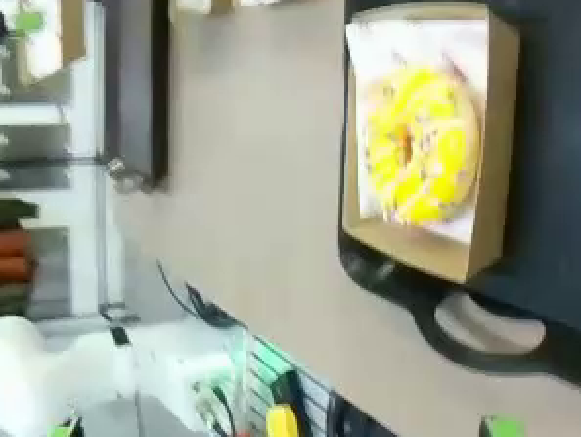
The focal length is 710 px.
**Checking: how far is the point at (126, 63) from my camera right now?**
104 centimetres

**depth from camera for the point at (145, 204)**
104 centimetres

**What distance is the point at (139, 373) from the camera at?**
107 centimetres

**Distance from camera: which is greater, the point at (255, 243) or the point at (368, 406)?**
The point at (255, 243)

